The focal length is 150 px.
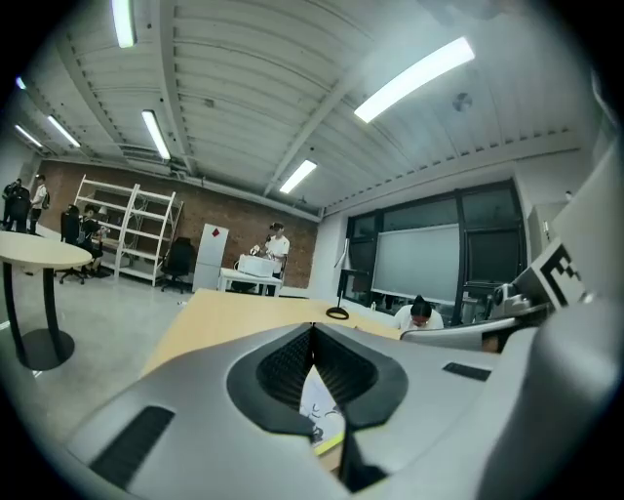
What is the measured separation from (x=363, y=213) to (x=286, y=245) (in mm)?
2120

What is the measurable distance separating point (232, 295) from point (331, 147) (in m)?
2.311

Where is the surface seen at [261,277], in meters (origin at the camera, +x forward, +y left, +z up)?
(1.978, 0.683, -0.379)

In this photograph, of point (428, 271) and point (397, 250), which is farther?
point (397, 250)

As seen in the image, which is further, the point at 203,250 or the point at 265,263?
the point at 203,250

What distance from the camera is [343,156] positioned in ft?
6.939

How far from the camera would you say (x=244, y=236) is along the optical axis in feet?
11.696

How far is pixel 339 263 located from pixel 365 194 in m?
2.652

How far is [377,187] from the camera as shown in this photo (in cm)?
267.7

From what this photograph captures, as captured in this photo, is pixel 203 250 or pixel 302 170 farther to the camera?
pixel 203 250

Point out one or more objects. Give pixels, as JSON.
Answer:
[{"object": "yellow book", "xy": [321, 414]}]

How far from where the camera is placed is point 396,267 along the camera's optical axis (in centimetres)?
248.8

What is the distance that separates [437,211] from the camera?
203.8 cm

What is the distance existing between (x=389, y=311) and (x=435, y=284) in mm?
961

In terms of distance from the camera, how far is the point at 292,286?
4.162 meters

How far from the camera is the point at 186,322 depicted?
0.382 meters

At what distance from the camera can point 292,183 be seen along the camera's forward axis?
2.555 m

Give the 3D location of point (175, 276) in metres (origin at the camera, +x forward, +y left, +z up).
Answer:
(2.365, 2.752, -0.535)
